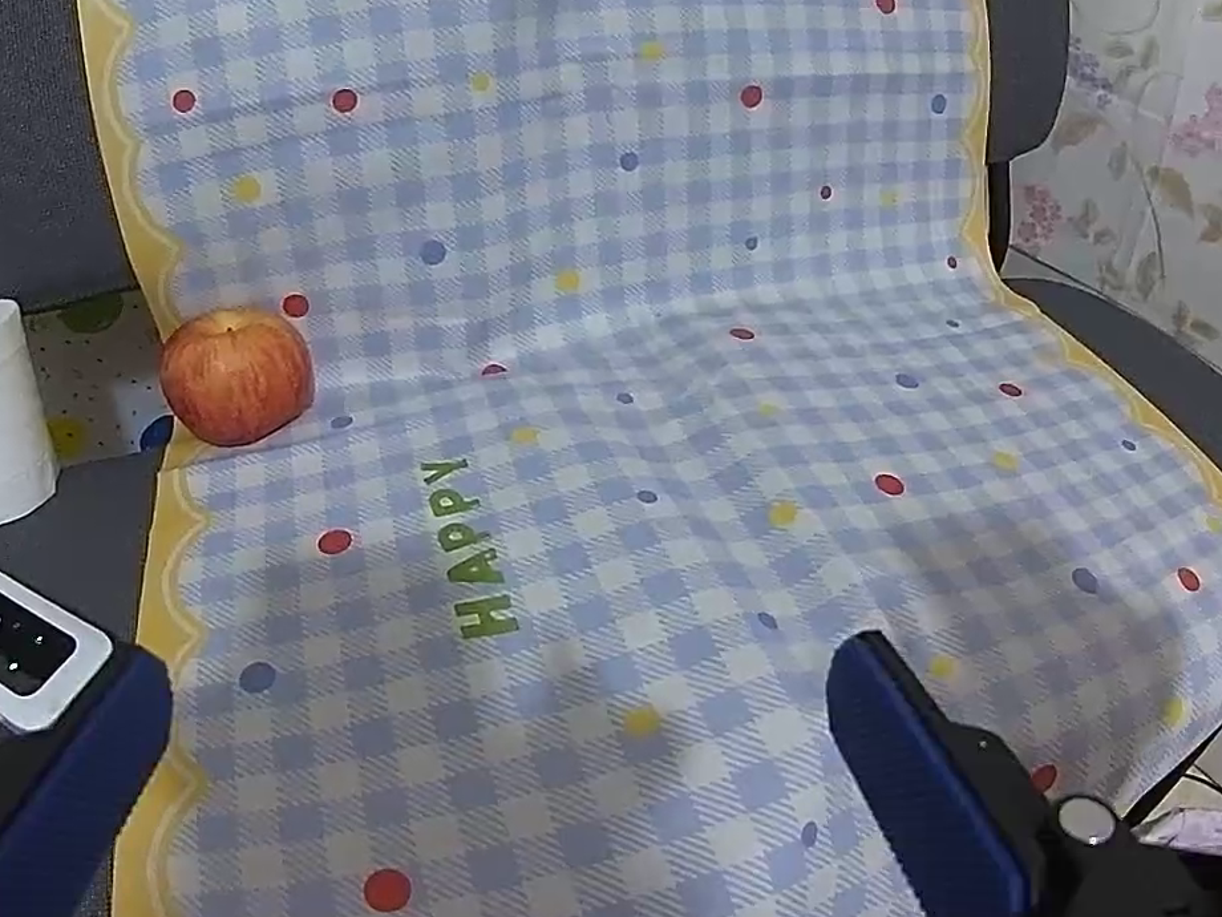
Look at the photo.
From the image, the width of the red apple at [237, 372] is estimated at 7.9 centimeters.
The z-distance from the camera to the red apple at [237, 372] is 39.9 centimeters.
